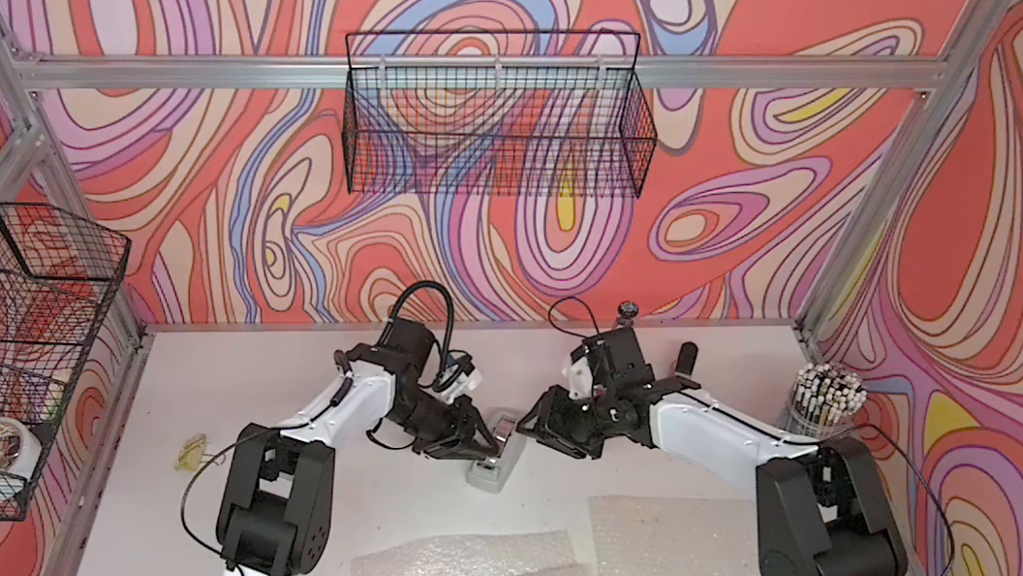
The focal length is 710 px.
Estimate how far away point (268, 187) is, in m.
1.062
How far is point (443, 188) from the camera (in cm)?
107.8
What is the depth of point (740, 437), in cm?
63.1
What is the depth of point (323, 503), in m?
0.662
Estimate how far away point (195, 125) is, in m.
0.983
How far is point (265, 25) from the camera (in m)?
0.890
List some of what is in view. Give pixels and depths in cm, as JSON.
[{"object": "tape roll in basket", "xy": [7, 444], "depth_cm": 73.0}]
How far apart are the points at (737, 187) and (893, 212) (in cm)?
22.7
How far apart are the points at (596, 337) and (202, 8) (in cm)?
62.7
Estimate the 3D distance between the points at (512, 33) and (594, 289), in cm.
45.4
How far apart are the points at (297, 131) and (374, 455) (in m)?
0.475
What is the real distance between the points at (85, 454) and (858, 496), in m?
1.047
